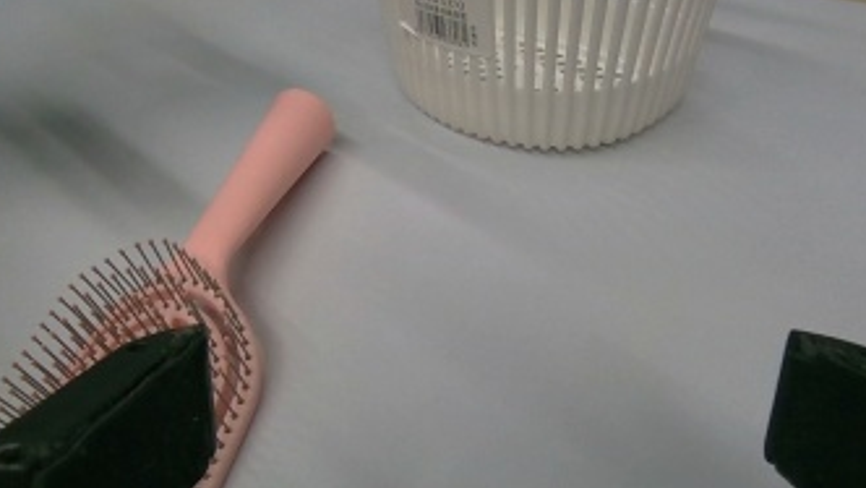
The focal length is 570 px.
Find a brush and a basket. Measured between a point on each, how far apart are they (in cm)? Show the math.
Brush: pixel (259, 170), depth: about 22.2 cm
Basket: pixel (546, 66), depth: about 21.5 cm
Gap in the image plane: about 11.8 cm
Depth gap = 22.2 - 21.5 = 0.7 cm
Straight-line distance = sqrt(gap in the image plane^2 + depth gap^2) = sqrt(11.8^2 + 0.7^2) = 11.8 cm
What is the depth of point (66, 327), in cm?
20.5
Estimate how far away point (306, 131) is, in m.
0.240
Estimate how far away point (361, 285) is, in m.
0.212
